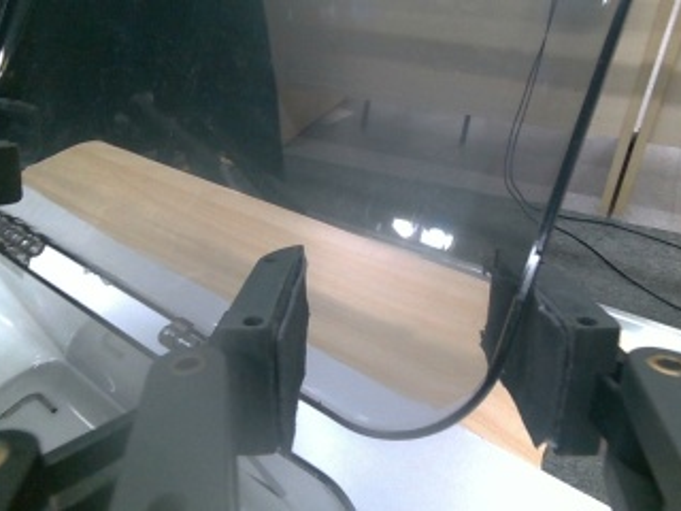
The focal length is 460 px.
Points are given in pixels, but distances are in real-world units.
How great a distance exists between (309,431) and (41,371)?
0.151 m

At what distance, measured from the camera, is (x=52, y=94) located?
0.207 meters

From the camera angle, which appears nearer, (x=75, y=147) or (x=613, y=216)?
(x=75, y=147)

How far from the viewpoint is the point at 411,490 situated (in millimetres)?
177

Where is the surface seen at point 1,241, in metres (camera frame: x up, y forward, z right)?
(0.005, 0.168, -0.120)

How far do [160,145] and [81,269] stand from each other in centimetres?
5.7

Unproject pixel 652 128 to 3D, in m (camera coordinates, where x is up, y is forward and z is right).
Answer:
(0.302, 1.064, 0.743)

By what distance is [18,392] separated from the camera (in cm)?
23.8

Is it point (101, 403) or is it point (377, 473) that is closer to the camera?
point (377, 473)

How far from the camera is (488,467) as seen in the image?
179 millimetres

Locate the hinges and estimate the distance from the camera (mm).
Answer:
(9, 235), 169 mm

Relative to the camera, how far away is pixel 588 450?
0.071 metres

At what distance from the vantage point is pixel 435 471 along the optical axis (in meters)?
0.181

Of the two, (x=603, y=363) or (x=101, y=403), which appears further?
(x=101, y=403)

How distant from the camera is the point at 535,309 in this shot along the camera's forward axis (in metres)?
0.077

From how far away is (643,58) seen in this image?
3.217 ft

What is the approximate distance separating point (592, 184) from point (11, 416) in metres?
1.511
